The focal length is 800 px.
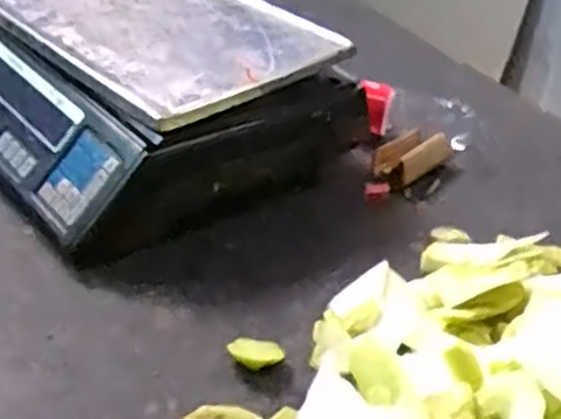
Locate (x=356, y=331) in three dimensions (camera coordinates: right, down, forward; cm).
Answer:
(5.7, 9.1, 60.2)

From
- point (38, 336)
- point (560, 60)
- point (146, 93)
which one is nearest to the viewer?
point (38, 336)

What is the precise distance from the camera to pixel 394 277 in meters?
0.651

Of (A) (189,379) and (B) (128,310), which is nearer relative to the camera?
(A) (189,379)

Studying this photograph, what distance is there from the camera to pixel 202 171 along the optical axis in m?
0.689

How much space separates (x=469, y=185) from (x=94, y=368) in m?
0.461

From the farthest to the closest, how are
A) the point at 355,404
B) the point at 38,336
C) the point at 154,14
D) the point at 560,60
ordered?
the point at 560,60 → the point at 154,14 → the point at 38,336 → the point at 355,404

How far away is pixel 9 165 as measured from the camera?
0.721 meters

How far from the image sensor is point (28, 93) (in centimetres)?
74.6

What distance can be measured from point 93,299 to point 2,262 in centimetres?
8.2

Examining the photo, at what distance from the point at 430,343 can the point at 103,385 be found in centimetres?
22.8

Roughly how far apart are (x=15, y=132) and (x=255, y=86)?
0.227m

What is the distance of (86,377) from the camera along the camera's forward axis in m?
0.560

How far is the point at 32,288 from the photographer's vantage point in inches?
25.14

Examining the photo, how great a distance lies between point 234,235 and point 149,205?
101 mm

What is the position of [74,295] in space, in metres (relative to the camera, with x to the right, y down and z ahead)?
(-0.162, 0.068, 0.641)

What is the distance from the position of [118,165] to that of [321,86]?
0.208 meters

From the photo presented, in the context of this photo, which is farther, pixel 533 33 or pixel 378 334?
pixel 533 33

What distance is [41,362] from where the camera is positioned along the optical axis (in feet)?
1.869

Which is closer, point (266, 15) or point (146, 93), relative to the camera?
point (146, 93)

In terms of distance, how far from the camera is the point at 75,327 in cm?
60.4

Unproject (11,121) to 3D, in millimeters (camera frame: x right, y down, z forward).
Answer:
(-247, -81, 741)

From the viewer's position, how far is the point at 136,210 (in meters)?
0.652
